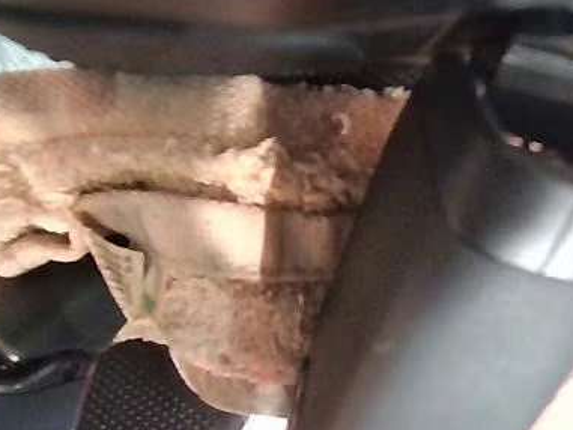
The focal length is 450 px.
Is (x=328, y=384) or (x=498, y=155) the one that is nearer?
(x=498, y=155)

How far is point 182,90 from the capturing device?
0.248 feet

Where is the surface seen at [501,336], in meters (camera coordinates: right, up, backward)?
(0.030, -0.017, -0.063)

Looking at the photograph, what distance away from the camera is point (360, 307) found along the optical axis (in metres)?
0.074

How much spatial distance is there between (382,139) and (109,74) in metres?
0.047

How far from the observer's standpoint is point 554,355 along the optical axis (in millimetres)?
62

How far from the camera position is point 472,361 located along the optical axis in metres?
0.067

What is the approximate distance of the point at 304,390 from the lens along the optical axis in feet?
0.294

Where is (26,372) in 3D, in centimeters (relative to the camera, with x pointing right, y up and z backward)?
(-8.8, -5.3, -15.4)

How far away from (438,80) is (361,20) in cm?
1.4

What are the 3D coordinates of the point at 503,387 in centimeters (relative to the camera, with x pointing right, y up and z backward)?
(3.3, -2.6, -6.8)

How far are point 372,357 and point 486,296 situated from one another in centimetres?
2.3

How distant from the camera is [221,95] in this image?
7.5 centimetres

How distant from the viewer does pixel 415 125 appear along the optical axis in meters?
0.064

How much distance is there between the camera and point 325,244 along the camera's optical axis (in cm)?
8.3

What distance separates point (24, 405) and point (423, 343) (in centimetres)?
15.0

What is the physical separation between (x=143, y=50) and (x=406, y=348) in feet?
0.191

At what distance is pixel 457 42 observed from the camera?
0.191 ft

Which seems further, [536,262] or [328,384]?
[328,384]
